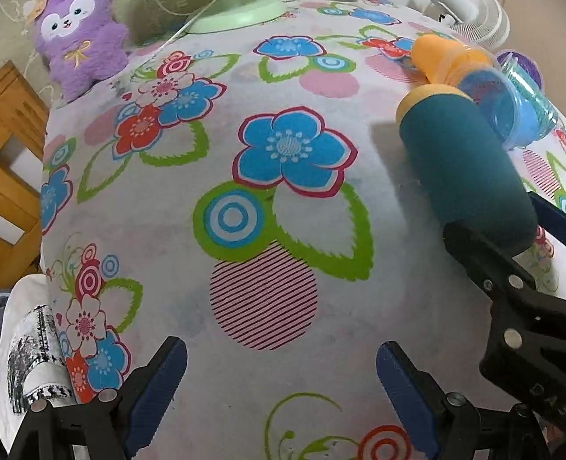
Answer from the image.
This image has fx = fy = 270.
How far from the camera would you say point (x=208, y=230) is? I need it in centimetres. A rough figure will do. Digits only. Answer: 16
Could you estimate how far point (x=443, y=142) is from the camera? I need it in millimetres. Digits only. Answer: 122
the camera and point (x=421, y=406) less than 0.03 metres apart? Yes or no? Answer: no
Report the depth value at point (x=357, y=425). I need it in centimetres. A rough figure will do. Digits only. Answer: 10
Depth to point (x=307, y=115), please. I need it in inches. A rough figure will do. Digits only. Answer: 8
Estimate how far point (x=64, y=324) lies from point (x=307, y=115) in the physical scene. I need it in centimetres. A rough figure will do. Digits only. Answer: 24
